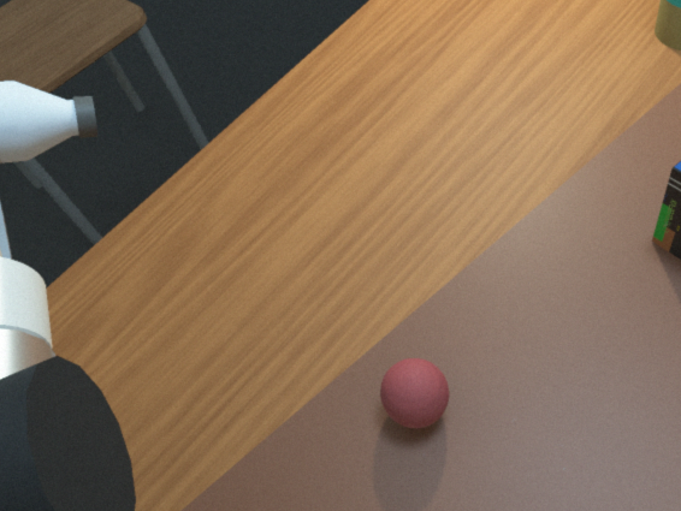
Prompt: Give me the depth of the ball at 414,392.
[A] 20 cm [B] 38 cm
Response: [B] 38 cm

Prompt: Give me the depth of the bottle at 27,119.
[A] 31 cm [B] 21 cm [C] 44 cm
Response: [C] 44 cm

Prompt: Give me the depth of pixel 669,220.
[A] 105 cm [B] 42 cm [C] 27 cm [D] 66 cm
Response: [B] 42 cm

Prompt: Give me the depth of pixel 278,209.
[A] 55 cm [B] 120 cm [C] 261 cm [D] 25 cm
Response: [A] 55 cm

Prompt: Give me the depth of pixel 39,290.
[A] 37 cm [B] 25 cm [C] 11 cm [D] 17 cm
Response: [A] 37 cm

Prompt: Give me the depth of pixel 300,21.
[A] 100 cm [B] 209 cm
Response: [B] 209 cm

Prompt: Which object has the greater depth, pixel 267,207 or pixel 337,342?
[A] pixel 267,207 [B] pixel 337,342
Response: [A] pixel 267,207

